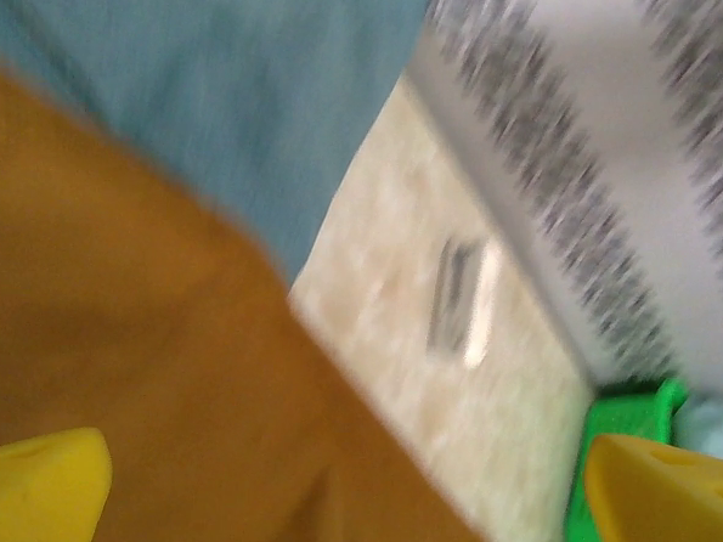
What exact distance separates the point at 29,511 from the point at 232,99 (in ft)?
0.675

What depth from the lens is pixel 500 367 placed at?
0.476m

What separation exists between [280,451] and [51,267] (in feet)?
0.435

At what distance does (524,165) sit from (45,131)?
0.382 m

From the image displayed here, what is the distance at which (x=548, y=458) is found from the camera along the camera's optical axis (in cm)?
53.9

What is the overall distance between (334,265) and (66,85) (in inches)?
7.31

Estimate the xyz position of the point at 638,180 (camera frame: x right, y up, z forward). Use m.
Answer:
(0.235, 0.076, 0.412)

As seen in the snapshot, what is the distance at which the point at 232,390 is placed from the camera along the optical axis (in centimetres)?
21.2

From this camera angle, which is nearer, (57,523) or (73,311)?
(57,523)

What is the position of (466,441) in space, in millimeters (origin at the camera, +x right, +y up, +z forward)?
(92, -151, 422)

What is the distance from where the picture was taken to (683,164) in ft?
1.268

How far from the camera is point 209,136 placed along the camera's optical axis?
0.723 ft

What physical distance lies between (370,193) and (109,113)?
19.8cm

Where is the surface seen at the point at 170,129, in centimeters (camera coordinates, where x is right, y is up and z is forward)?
(-8.5, 6.3, 20.9)

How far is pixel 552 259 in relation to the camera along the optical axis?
52.0 cm

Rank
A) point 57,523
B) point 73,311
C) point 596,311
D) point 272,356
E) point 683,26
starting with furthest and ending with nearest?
point 596,311 > point 683,26 > point 272,356 > point 73,311 > point 57,523

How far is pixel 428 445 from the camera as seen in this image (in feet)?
1.253

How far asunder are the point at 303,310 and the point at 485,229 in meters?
0.248

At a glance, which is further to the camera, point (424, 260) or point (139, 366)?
point (424, 260)

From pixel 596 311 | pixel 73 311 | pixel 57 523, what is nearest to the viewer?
pixel 57 523

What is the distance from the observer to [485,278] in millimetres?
393

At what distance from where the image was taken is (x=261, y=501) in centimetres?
22.5

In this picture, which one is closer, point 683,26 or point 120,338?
point 120,338
